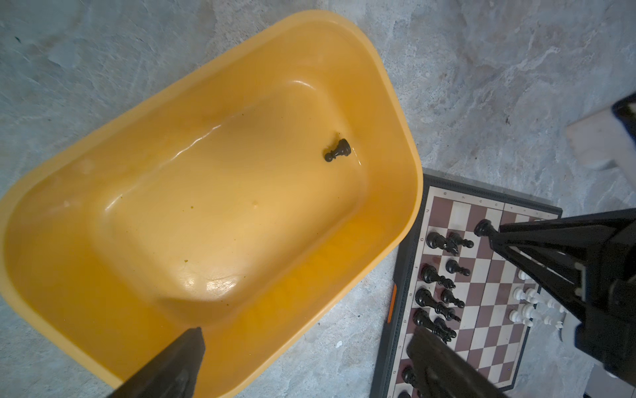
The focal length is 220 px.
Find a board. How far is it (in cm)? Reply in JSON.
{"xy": [489, 343], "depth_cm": 33.3}
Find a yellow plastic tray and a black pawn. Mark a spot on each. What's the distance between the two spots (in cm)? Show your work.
Yellow plastic tray: at (193, 219), depth ≈ 18.4 cm
Black pawn: at (453, 267), depth ≈ 27.2 cm
Gap across the image ≈ 28.0 cm
Depth gap = 27.2 - 18.4 = 8.8 cm
Distance = √(gap across the image² + depth gap²) = √(28.0² + 8.8²) = 29.4 cm
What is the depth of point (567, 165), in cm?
35.3
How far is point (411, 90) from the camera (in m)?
0.241
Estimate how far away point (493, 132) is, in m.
0.290
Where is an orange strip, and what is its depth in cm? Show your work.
Pixel: (394, 284)
Opposite edges: (389, 322), (396, 285)
Span in the image = √((396 - 389)² + (322 - 285)²) = 38 px
True span ≈ 4.5 cm
Distance = focal length · true span / span in the image = 220 · 4.5 / 38 = 26.1 cm
